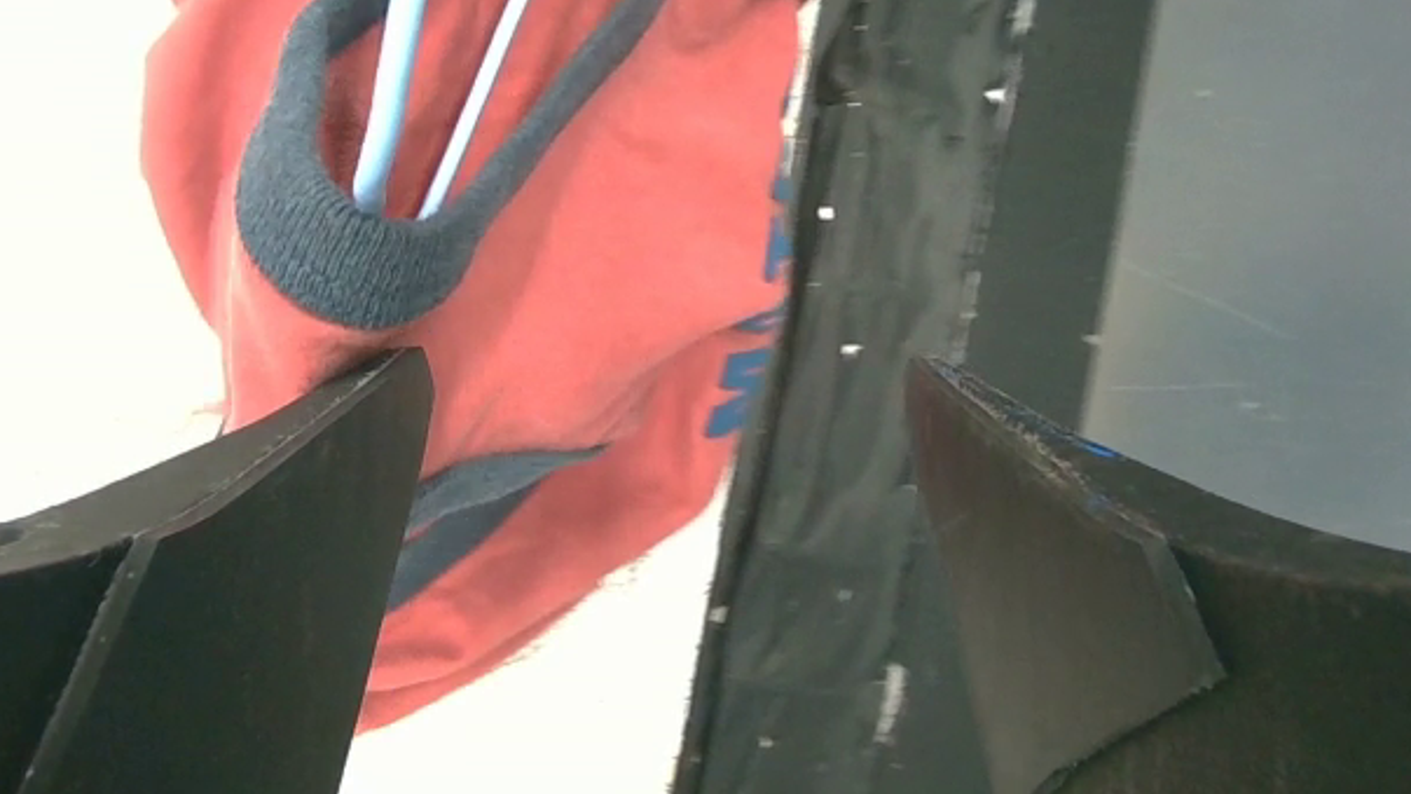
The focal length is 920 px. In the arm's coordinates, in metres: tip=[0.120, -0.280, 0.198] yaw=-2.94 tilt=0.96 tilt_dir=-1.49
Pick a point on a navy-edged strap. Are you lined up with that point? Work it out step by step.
Navy-edged strap: pixel (354, 268)
Where the gripper would land if lowered straight down: (616, 360)
Gap right in the picture ≈ -0.046 m
Gap up in the picture ≈ 0.015 m
Picture right, in the arm's axes = (cos(yaw), sin(yaw)) = (cos(-2.94), sin(-2.94)) = (-0.980, -0.200)
Picture up, in the arm's axes = (-sin(yaw), cos(yaw)) = (0.200, -0.980)
Move = gap right * picture right + gap up * picture up = -0.046 * (-0.980, -0.200) + 0.015 * (0.200, -0.980) = (0.048, -0.005) m
Target = tip + move = (0.120, -0.280) + (0.048, -0.005) = (0.168, -0.285) m
Distance to move = sqrt(0.048^2 + (-0.005)^2) = 0.048 m
Lined up (within 0.02 m)? 0.048 >= 0.02, so no
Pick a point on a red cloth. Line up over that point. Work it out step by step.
Red cloth: pixel (588, 331)
Where the gripper would land if lowered straight down: (616, 360)
Gap right in the picture ≈ -0.008 m
Gap up in the picture ≈ 0.007 m
Picture right, in the arm's axes = (cos(yaw), sin(yaw)) = (cos(-2.94), sin(-2.94)) = (-0.980, -0.200)
Picture up, in the arm's axes = (-sin(yaw), cos(yaw)) = (0.200, -0.980)
Move = gap right * picture right + gap up * picture up = -0.008 * (-0.980, -0.200) + 0.007 * (0.200, -0.980) = (0.009, -0.005) m
Target = tip + move = (0.120, -0.280) + (0.009, -0.005) = (0.129, -0.285) m
Distance to move = sqrt(0.009^2 + (-0.005)^2) = 0.010 m
Lined up before moving (within 0.02 m)? 0.010 < 0.02, so yes
